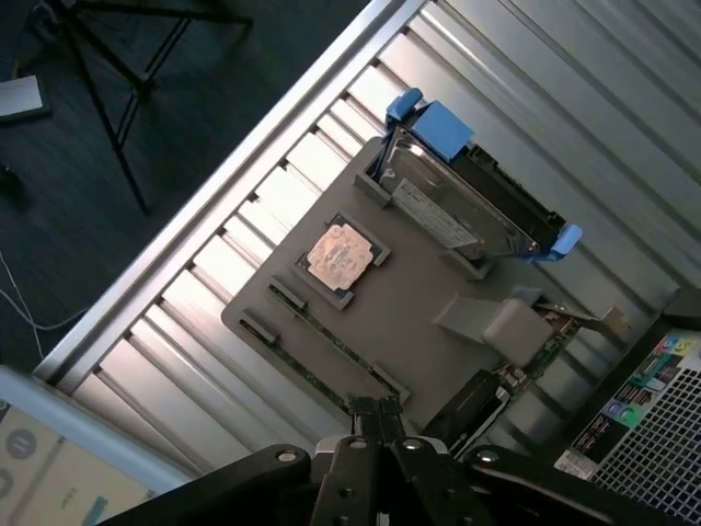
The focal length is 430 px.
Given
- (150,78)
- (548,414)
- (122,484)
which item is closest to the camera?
(122,484)

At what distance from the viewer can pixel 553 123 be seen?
1.243 feet

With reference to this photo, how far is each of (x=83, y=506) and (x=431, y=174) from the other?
35.9cm

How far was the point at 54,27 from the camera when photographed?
1209 millimetres

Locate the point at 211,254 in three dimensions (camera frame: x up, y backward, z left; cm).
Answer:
(1.2, -37.0, 11.8)

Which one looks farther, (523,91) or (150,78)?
(150,78)

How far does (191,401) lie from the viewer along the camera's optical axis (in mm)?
366

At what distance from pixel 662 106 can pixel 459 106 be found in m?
0.182

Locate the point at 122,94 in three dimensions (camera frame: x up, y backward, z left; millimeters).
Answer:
(482, -1185, 630)

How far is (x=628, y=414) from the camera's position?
0.330 m

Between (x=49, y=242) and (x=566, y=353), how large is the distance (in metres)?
1.316

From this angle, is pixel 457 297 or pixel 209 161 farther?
pixel 209 161

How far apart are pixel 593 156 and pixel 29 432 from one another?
52.2cm

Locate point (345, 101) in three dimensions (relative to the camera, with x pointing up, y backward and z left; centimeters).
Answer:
(14.7, -37.8, 0.3)

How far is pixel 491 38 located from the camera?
1.241ft

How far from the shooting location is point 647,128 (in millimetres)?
380

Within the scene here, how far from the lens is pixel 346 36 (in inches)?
14.79

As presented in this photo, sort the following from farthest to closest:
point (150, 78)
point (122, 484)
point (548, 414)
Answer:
point (150, 78) → point (548, 414) → point (122, 484)

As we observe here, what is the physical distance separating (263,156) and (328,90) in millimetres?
81

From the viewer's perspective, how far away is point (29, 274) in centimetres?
118.8

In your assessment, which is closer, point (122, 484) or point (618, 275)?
point (122, 484)

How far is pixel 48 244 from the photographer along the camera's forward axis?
1.189 m

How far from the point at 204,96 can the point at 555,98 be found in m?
1.056
